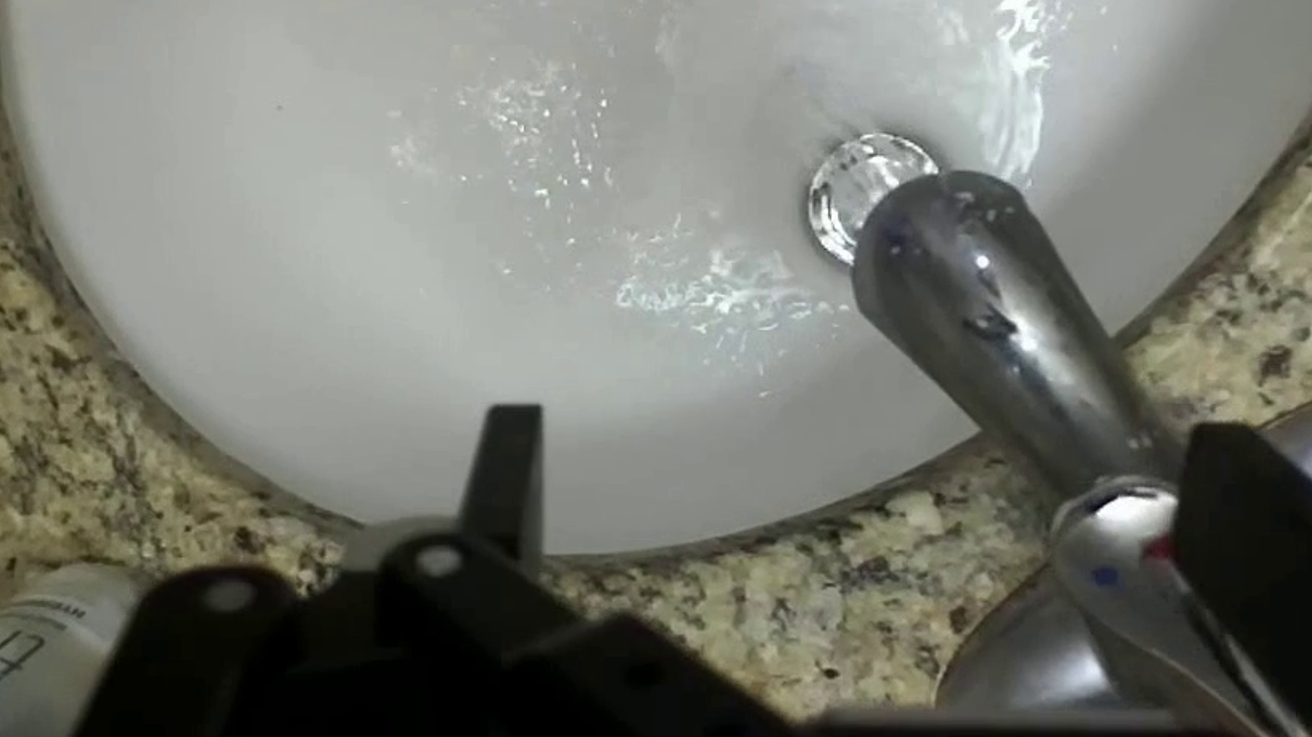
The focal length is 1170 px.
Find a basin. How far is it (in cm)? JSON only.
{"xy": [237, 138], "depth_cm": 37.4}
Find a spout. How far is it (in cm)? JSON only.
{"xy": [992, 297], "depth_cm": 24.1}
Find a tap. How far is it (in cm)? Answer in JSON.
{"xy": [1072, 428], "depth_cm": 24.3}
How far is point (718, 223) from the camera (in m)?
0.37
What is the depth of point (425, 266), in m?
0.39
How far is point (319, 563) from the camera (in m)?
0.35
